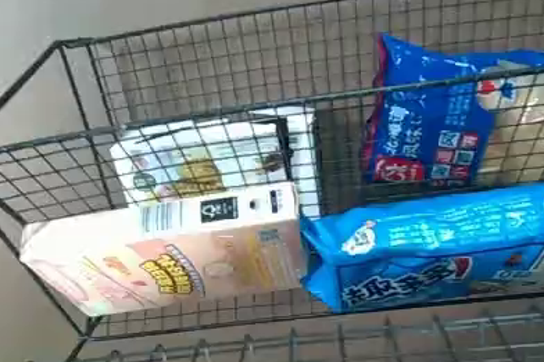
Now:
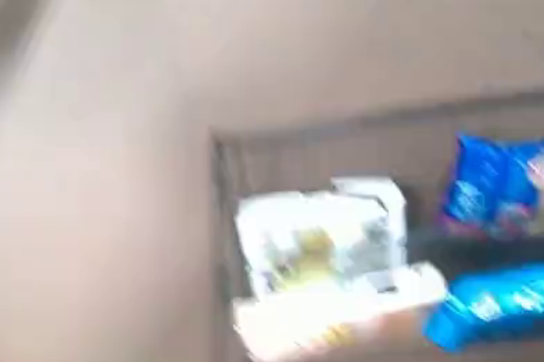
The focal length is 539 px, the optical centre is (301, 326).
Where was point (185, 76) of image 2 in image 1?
out of view
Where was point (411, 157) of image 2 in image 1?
[334, 75]
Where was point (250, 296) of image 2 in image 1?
hidden
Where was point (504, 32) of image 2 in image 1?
out of view
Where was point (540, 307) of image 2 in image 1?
[443, 244]
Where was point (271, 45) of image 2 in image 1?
out of view
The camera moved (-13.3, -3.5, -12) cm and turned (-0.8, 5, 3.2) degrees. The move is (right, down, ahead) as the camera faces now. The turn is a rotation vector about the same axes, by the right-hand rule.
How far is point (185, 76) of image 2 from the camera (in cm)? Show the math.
In image 1: out of view, so can't triangulate
Depth by eye: about 49.1 cm
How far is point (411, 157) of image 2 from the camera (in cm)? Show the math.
In image 1: (334, 75)
Lens distortion: small
With the camera's turn undone = (334, 75) rotated by (0.8, -5, -3.2) degrees = (273, 66)
Shift in x = 273 - 411 = -138 px
Pixels from centre = 273 - 301 = -28 px
Depth = (focal length * move right - pixels from centre * move ahead) / shift = (539 * (-13.3) - (-28) * (-12)) / (-138) = (-7168.7 - 336) / (-138) = -7504.7 / (-138) = 54.4 cm
